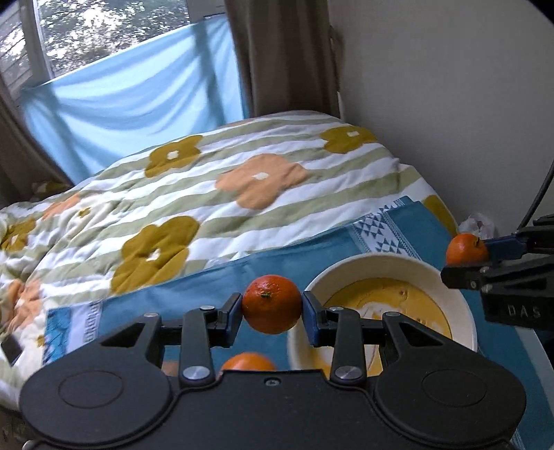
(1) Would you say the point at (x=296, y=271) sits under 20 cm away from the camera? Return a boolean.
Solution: False
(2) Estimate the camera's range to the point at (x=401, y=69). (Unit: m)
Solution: 0.770 m
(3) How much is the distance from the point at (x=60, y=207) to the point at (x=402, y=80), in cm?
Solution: 158.7 cm
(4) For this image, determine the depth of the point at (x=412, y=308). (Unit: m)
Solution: 0.266 m
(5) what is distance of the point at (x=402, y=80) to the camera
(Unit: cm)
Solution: 80.1 cm
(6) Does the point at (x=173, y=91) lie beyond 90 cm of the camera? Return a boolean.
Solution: True
